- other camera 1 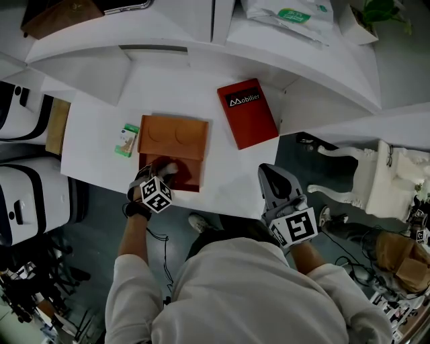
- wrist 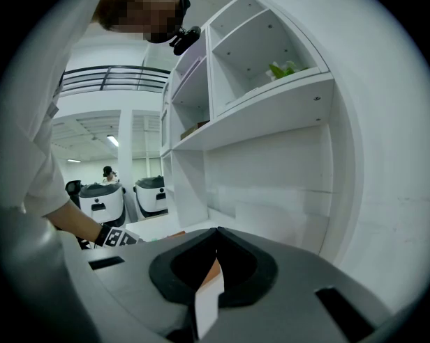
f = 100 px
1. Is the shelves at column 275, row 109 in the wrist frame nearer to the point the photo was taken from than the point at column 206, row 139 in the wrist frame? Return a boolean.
true
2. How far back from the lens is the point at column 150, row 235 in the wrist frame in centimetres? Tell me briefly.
54.8 cm, roughly.
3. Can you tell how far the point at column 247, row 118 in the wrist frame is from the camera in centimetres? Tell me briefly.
Approximately 26.4 cm.
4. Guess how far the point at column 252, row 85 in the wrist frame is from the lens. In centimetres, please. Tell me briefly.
40.2 cm.
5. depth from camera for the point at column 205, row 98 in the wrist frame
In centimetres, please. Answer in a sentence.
It's about 59.4 cm away.
